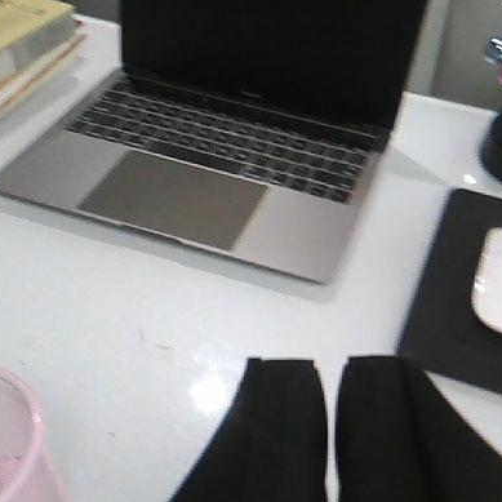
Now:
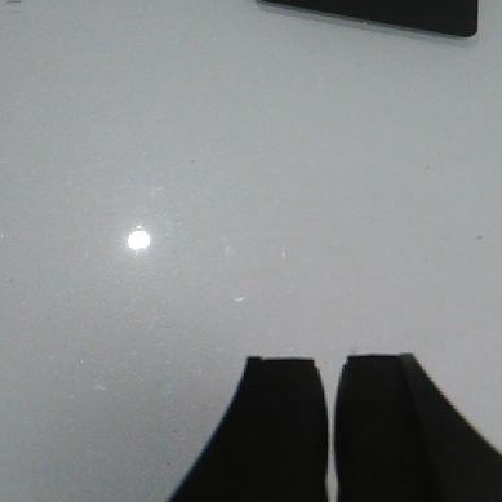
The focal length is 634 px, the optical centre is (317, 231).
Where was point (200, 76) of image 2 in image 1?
hidden
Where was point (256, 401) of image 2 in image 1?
on the gripper
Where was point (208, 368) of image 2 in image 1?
out of view
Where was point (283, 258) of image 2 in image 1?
out of view
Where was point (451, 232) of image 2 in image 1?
out of view
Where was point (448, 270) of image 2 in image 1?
out of view
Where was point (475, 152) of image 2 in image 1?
out of view
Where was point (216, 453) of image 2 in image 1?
on the gripper
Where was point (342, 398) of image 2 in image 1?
on the gripper
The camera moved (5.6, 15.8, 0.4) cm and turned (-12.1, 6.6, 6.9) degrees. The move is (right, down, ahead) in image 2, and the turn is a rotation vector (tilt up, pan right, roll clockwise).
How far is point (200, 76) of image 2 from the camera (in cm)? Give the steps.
In image 1: hidden, so can't triangulate
Depth: about 41.2 cm
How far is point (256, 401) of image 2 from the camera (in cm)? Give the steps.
In image 1: it moves with the camera, so can't triangulate
Depth: about 9.6 cm
